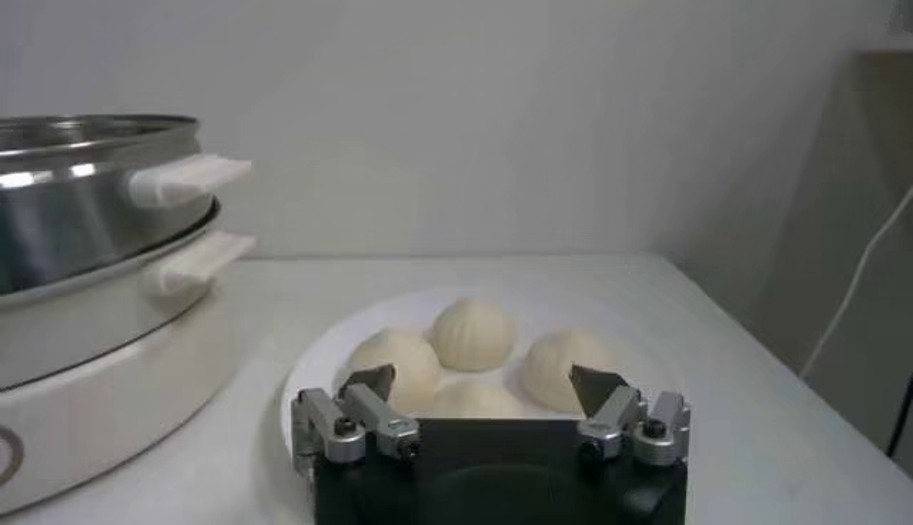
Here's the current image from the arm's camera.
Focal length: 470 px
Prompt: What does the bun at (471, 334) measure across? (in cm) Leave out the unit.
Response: 7.5

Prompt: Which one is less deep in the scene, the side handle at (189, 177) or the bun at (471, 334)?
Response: side handle

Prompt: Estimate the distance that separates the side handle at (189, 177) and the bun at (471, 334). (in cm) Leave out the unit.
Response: 24.0

